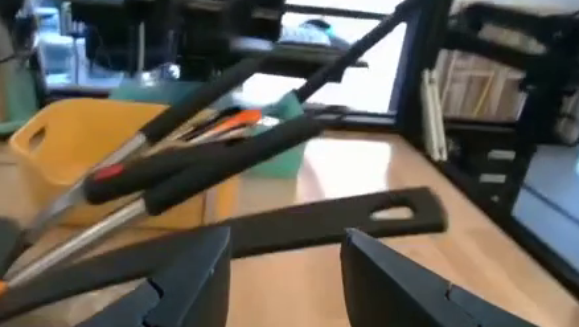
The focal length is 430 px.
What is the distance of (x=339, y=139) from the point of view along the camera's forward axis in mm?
713

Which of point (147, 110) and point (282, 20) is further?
point (282, 20)

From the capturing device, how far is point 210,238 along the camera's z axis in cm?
9.6

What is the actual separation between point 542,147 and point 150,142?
29.28 inches

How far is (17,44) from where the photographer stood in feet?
1.706

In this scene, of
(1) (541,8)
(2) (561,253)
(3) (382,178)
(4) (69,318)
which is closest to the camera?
(4) (69,318)

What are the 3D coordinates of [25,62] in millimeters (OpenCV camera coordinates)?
(-353, -135, 539)

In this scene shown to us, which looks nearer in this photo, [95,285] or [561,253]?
[95,285]

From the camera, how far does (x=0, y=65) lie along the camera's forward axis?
1.682 feet

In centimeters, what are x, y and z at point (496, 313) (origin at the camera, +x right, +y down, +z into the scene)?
(3.1, 2.3, 6.8)

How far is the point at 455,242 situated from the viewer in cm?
45.8

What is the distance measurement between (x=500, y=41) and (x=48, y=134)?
788 millimetres

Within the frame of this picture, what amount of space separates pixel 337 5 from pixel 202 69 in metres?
2.915

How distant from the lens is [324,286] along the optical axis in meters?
0.361

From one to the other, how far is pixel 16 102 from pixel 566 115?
88.8 centimetres

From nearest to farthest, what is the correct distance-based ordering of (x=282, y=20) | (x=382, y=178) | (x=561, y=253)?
(x=561, y=253)
(x=282, y=20)
(x=382, y=178)

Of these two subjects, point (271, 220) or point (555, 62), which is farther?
point (555, 62)

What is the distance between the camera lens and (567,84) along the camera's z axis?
77.2 centimetres

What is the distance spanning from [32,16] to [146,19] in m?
0.174

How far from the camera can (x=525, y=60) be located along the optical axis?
79.5cm

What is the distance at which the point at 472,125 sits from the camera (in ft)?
2.623

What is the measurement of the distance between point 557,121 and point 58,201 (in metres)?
0.820

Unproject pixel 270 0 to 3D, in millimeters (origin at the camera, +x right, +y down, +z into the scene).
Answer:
(-24, -191, 507)
